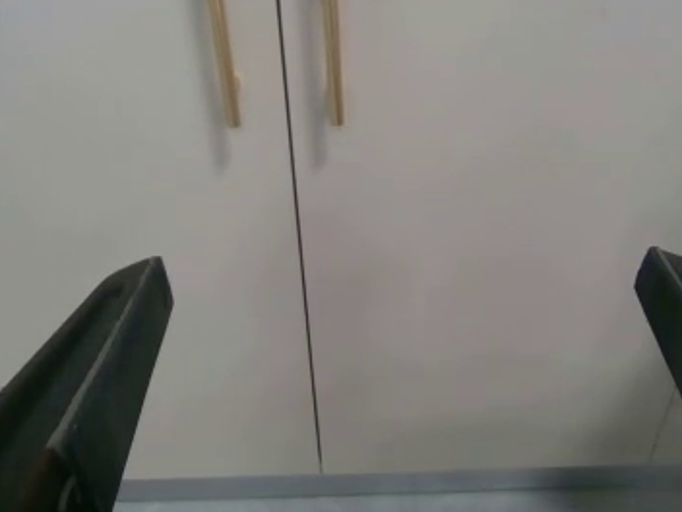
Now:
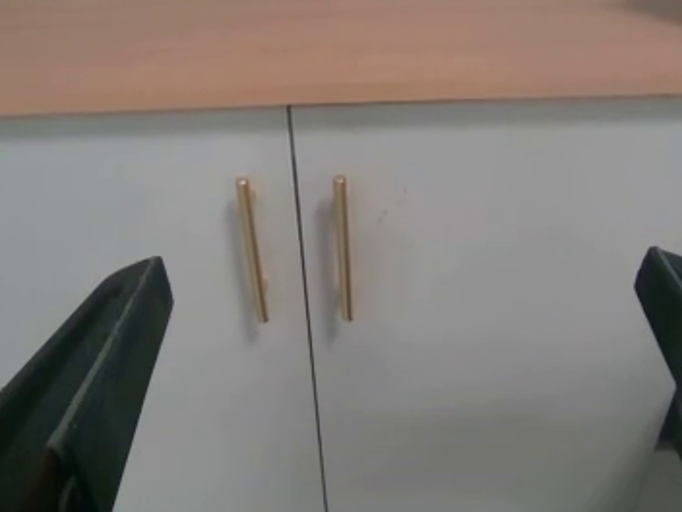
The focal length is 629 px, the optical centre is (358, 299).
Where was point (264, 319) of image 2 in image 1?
[235, 124]
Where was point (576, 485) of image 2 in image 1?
[602, 373]
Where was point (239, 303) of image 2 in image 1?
[207, 112]
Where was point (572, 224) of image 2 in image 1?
[607, 0]
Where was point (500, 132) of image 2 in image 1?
out of view
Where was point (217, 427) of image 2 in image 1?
[186, 290]
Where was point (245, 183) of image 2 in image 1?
out of view
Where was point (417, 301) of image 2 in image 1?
[420, 111]
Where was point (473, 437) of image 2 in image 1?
[485, 305]
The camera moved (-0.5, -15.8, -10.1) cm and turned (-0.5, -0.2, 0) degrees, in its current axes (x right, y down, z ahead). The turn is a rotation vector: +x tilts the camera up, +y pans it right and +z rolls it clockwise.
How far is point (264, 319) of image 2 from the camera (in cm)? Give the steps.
Match in image 1: (235, 124)
Lens distortion: small
Corrected for the turn = (235, 124) rotated by (0.5, 0.2, 0) degrees = (237, 118)
Disparity in y = 118 − 319 = -201 px
Pixels from centre = 118 − 299 = -181 px
Depth = (focal length × move down − pixels from centre × move ahead) ÷ disparity = (629 × (-15.8) − (-181) × (-10.1)) ÷ (-201) = (-9938.2 − 1828.1) ÷ (-201) = -11766.3 ÷ (-201) = 58.5 cm
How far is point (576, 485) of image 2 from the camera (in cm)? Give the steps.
Match in image 1: (602, 373)
Lens distortion: small
Corrected for the turn = (602, 373) rotated by (0.5, 0.2, 0) degrees = (604, 368)
Disparity in y = 368 − 485 = -117 px
Pixels from centre = 368 − 299 = 69 px
Depth = (focal length × move down − pixels from centre × move ahead) ÷ disparity = (629 × (-15.8) − 69 × (-10.1)) ÷ (-117) = (-9938.2 − (-696.9)) ÷ (-117) = -9241.3 ÷ (-117) = 79.0 cm
